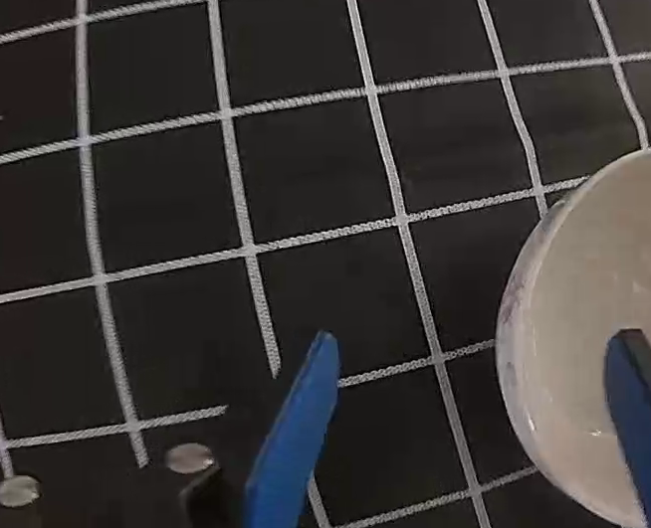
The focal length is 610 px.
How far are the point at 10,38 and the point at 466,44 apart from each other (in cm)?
17.4

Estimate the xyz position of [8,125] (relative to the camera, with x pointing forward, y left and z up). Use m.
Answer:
(0.193, 0.115, 0.043)

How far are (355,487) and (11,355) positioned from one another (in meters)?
0.120

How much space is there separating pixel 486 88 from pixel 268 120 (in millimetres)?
79

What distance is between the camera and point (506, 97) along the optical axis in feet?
0.683

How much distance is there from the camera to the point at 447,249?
0.199m

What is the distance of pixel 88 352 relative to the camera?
0.187m

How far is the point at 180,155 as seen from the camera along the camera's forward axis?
19.7cm

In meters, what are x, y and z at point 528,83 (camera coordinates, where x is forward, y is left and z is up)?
(0.209, -0.074, 0.067)

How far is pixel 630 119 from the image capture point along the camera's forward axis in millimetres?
211

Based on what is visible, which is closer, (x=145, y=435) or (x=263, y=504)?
(x=263, y=504)

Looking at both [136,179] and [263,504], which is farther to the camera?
[136,179]

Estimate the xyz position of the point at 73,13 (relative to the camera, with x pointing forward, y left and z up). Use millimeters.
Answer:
(199, 98, 87)

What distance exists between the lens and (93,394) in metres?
0.185

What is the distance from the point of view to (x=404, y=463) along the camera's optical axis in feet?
0.622

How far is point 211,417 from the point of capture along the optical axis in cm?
18.7

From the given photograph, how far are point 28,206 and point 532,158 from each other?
7.00 inches

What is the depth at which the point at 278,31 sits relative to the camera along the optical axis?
20.4 centimetres

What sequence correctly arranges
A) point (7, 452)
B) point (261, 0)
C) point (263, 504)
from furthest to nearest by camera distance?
point (261, 0), point (7, 452), point (263, 504)

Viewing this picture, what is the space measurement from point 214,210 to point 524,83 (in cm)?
12.1

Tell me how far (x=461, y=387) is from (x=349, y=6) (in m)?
0.139

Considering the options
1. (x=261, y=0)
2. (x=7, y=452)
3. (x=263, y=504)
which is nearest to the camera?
(x=263, y=504)

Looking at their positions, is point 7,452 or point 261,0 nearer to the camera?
point 7,452
